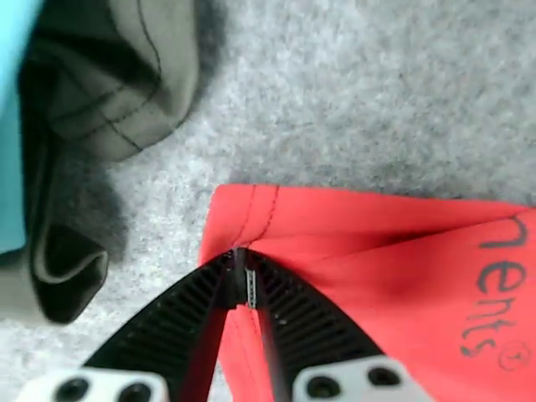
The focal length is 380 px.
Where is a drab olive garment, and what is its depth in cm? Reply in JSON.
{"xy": [112, 71], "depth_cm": 10.1}
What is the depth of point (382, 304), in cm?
12.0
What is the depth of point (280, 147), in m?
0.110
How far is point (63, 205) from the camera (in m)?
0.121
